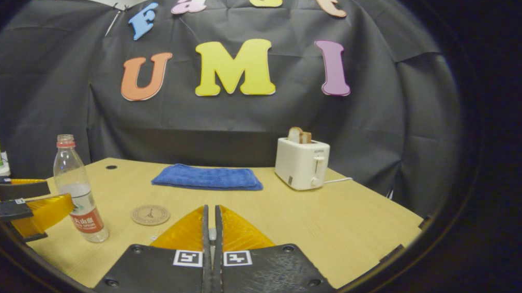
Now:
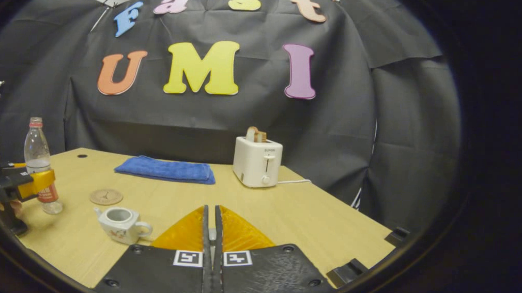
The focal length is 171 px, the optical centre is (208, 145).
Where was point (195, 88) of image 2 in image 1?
[230, 90]
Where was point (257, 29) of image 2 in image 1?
[284, 26]
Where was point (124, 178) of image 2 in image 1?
[165, 191]
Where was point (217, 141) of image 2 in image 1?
[256, 144]
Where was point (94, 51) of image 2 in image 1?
[112, 56]
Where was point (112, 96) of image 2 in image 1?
[139, 102]
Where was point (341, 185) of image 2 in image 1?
[378, 180]
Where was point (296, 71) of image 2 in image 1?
[330, 67]
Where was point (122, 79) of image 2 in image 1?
[148, 84]
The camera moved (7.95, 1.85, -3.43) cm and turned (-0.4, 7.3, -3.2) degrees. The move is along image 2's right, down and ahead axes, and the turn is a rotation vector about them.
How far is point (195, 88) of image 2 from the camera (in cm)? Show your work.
Match in image 1: (230, 90)
Lens distortion: too large to triangulate
Depth by eye ~ 75.1 cm
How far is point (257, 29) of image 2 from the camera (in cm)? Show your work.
Match in image 1: (284, 26)
Lens distortion: too large to triangulate
Depth by eye ~ 63.6 cm
